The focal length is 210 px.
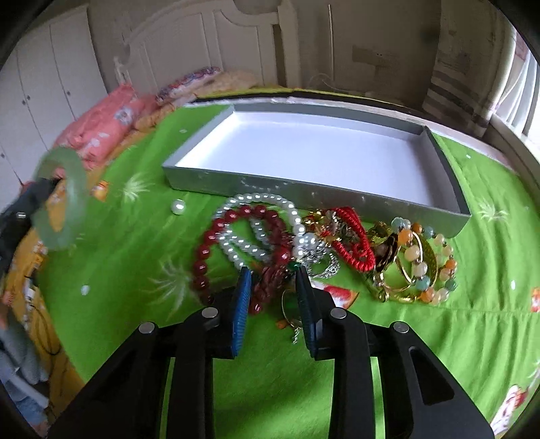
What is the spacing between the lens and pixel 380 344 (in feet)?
0.202

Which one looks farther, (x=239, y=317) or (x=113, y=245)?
(x=113, y=245)

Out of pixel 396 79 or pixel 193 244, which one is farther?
pixel 396 79

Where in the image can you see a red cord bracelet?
(357, 253)

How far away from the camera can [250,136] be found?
0.260 meters

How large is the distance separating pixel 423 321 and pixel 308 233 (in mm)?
102

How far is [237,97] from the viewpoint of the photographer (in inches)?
15.83

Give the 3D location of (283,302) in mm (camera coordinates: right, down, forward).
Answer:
(7, 49, 122)

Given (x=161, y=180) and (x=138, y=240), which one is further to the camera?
(x=161, y=180)

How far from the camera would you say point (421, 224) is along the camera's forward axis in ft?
0.445

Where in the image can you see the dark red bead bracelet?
[202,253]

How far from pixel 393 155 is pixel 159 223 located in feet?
0.875

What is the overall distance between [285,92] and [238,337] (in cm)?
45.8

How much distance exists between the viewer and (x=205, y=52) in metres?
0.857

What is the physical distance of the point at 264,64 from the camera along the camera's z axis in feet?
2.803

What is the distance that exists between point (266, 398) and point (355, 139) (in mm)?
274

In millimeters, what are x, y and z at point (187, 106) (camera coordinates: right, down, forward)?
(-202, -279, 413)

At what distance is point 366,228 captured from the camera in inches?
6.00

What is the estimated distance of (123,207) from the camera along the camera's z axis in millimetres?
202

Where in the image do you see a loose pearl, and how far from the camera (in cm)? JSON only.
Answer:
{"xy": [177, 207], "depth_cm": 17.9}
